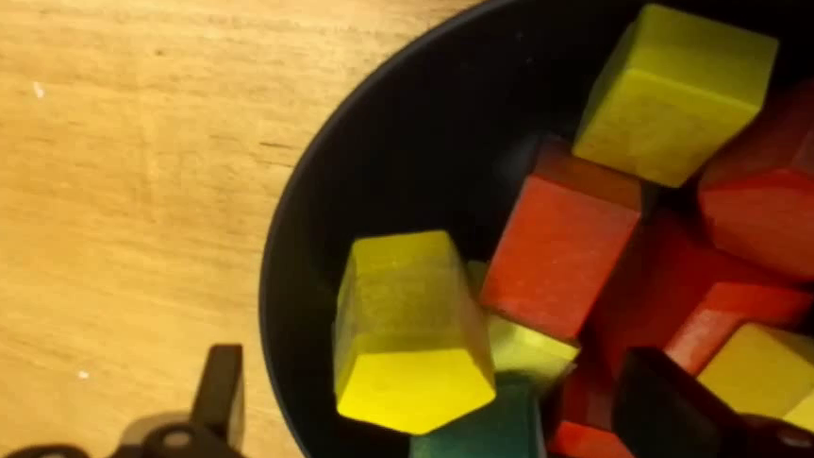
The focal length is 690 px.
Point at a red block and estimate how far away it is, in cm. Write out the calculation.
Pixel: (575, 215)
Edge pixels: (520, 323), (599, 166)
Size in the image = √((599 − 520)² + (323 − 166)²) = 176 px
True size ≈ 4.3 cm
Depth = focal length × true size / size in the image = 690 × 4.3 / 176 = 16.9 cm
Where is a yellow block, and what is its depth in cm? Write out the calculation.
Pixel: (684, 78)
Edge pixels: (650, 179), (703, 18)
Size in the image = √((703 − 650)² + (179 − 18)²) = 169 px
True size ≈ 3.5 cm
Depth = focal length × true size / size in the image = 690 × 3.5 / 169 = 14.3 cm
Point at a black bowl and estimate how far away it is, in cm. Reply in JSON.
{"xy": [411, 165], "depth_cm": 18.7}
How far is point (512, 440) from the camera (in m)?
0.174
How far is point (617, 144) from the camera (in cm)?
15.7
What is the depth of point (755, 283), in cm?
15.9
